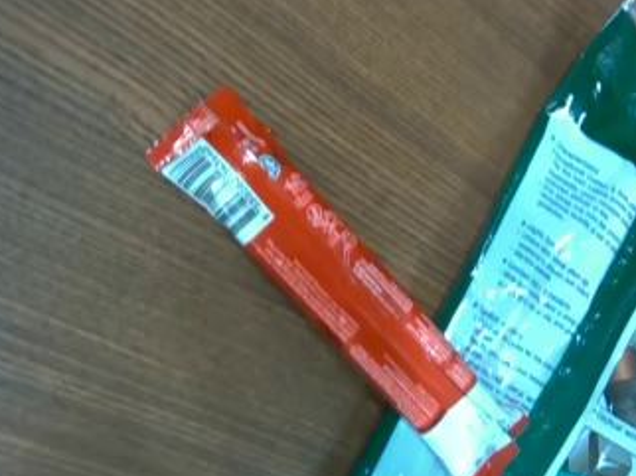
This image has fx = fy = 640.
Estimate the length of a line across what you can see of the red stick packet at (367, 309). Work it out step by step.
True size ≈ 16.1 cm
Edges: (184, 119), (512, 459)
Size in pixels = sqrt((512 - 184)^2 + (459 - 119)^2) = 472 px
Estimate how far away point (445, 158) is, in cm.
22.5
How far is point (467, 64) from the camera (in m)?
0.224
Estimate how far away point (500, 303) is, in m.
0.225
